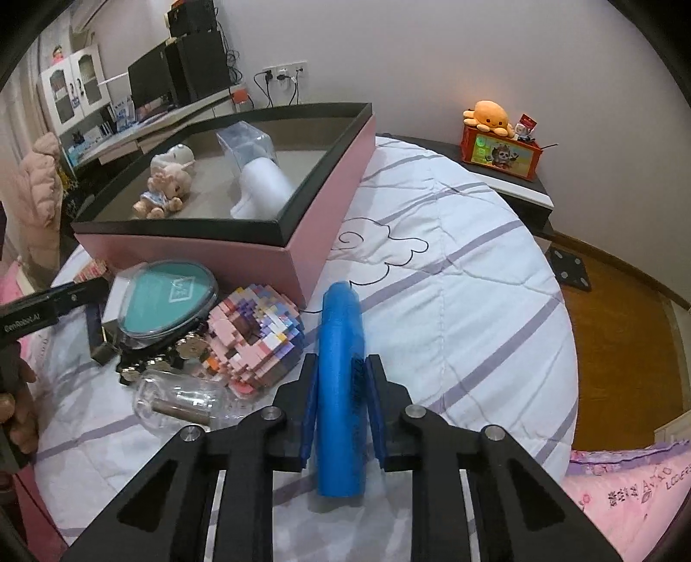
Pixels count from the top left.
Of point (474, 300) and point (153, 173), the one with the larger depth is point (153, 173).
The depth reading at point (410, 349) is 13.0cm.
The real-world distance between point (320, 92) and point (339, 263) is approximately 126.8cm.
